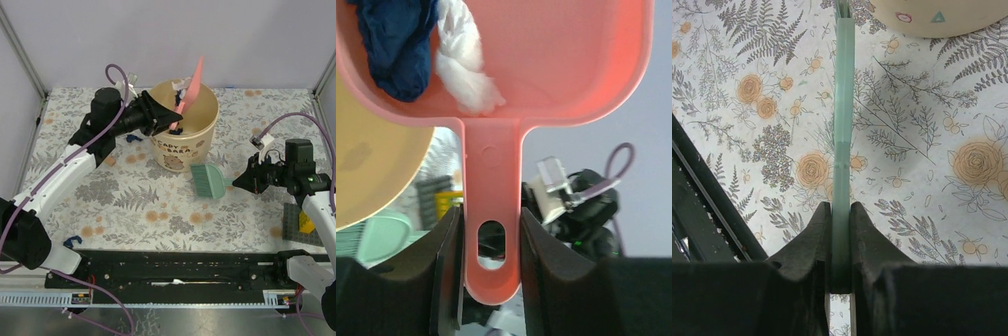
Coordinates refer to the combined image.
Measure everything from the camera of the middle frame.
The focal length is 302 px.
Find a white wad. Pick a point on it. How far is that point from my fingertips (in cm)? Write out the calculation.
Where the fingertips would meet: pixel (491, 209), depth ≈ 14.9 cm
White wad: pixel (467, 63), depth ≈ 14.6 cm
Ahead = object depth - fingertip depth = 14.6 - 14.9 = -0.3 cm
Right of the fingertips ≈ -1.1 cm
Down from the fingertips ≈ -7.1 cm
Straight-line distance = sqrt(ahead^2 + right^2 + down^2) = sqrt((-0.3)^2 + (-1.1)^2 + (-7.1)^2) = 7.2 cm
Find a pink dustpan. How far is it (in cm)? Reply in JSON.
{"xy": [561, 63], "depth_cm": 15.1}
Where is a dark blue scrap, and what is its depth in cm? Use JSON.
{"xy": [396, 49], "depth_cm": 13.7}
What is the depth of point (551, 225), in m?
0.411
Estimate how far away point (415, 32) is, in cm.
13.7
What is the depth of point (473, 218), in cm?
13.2
